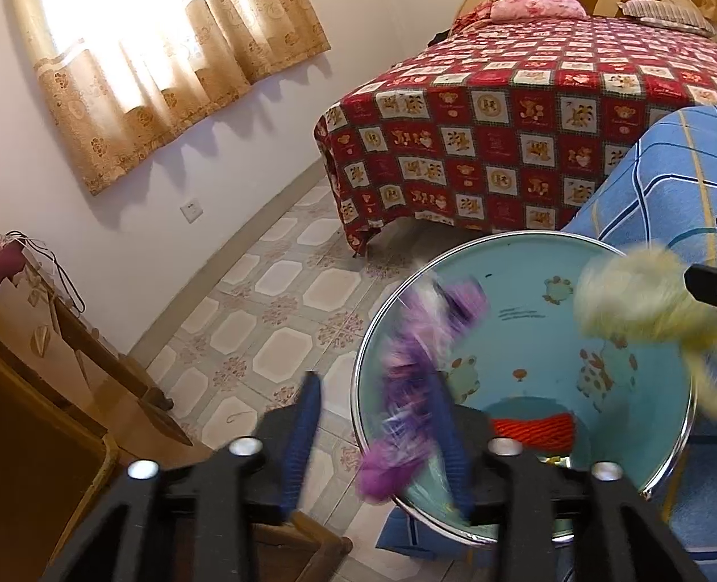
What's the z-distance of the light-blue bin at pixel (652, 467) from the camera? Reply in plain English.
Around 13.3 cm.
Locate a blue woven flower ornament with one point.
There isn't a blue woven flower ornament in this view.
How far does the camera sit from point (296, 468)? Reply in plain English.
It's about 7.4 cm away.
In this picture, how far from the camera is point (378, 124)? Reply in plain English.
Maybe 85.4 cm.
